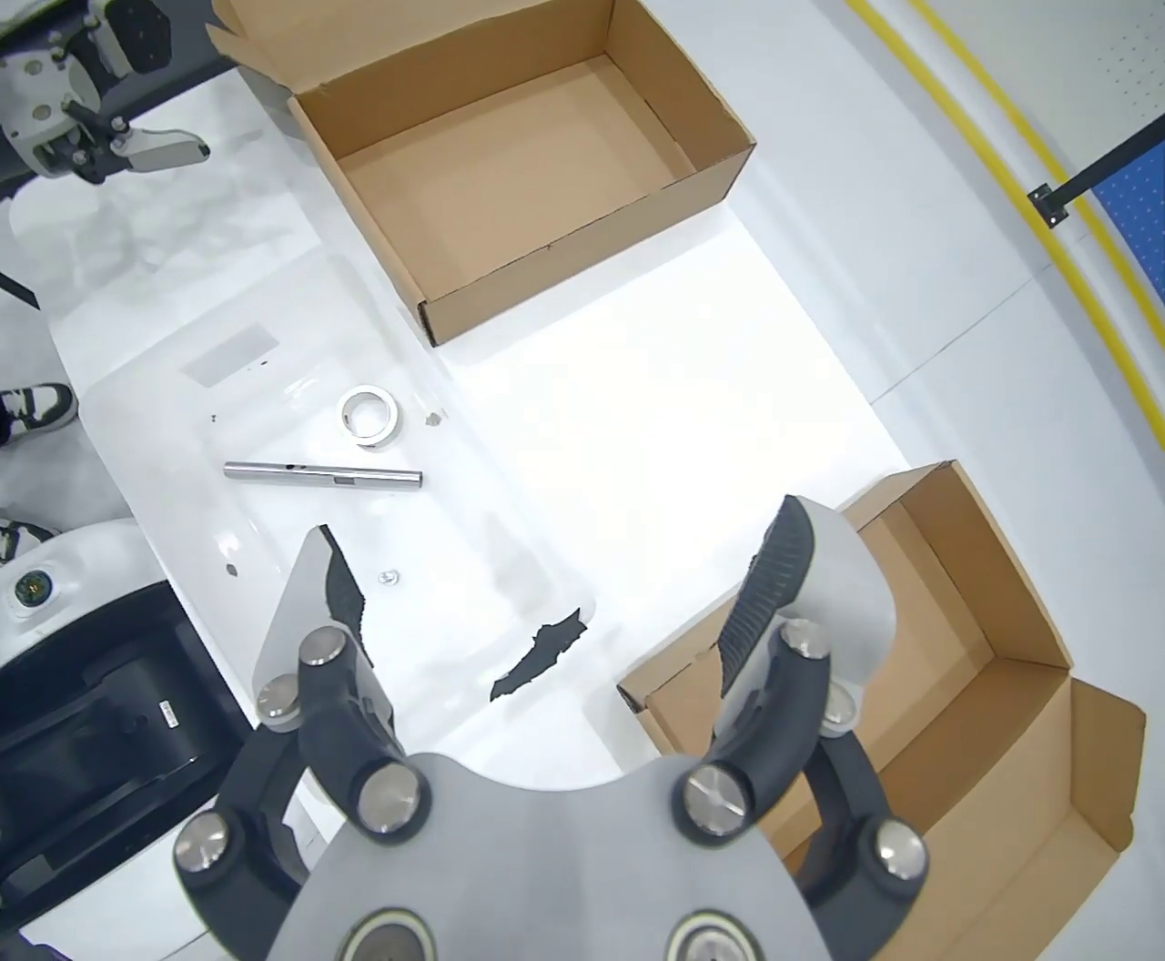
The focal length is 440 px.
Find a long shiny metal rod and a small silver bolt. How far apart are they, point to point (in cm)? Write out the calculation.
Long shiny metal rod: pixel (237, 469), depth ~ 33.9 cm
Small silver bolt: pixel (200, 845), depth ~ 6.3 cm
Gap in the image plane ~ 21.6 cm
Depth gap = 33.9 - 6.3 = 27.6 cm
Straight-line distance = sqrt(gap in the image plane**2 + depth gap**2) = sqrt(21.6**2 + 27.6**2) = 35.0 cm
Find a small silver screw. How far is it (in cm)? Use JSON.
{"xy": [714, 799], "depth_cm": 5.6}
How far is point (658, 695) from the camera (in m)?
0.355
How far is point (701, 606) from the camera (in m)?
0.373
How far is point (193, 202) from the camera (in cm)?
36.9
